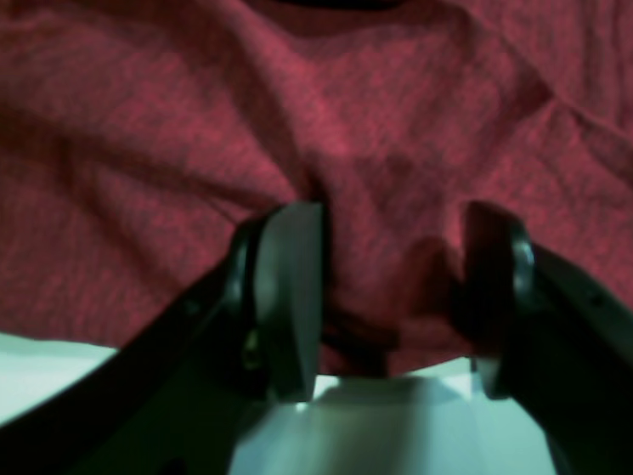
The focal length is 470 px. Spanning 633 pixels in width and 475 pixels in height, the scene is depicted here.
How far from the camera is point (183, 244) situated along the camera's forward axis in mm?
118

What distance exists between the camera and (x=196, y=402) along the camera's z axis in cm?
7.4

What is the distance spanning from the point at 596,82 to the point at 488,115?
38 mm

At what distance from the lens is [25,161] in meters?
0.12

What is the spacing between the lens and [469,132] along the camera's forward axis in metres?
0.12

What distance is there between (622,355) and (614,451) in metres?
0.01

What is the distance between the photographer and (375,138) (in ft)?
0.40

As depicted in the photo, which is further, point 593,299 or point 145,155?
point 145,155

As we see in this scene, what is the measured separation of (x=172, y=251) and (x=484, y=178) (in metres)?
0.08

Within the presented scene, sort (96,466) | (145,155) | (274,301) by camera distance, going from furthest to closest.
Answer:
1. (145,155)
2. (274,301)
3. (96,466)

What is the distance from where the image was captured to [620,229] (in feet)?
0.40

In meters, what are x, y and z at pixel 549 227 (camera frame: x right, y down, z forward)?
(0.064, -0.003, 0.120)

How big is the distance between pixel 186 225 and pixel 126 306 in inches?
0.93

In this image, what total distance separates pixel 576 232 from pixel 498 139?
0.111 feet

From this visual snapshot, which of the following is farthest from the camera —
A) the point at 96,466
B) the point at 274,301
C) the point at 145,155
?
the point at 145,155

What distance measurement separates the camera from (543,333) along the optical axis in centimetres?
7.4

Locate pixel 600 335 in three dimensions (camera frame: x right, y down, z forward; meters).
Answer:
(0.041, 0.014, 0.061)

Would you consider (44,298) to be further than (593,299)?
Yes

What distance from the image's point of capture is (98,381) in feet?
0.22

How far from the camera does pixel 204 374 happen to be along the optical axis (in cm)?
7.6

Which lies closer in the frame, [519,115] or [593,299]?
[593,299]

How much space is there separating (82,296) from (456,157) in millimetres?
98

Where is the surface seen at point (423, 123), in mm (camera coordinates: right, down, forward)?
(29, -30, 122)
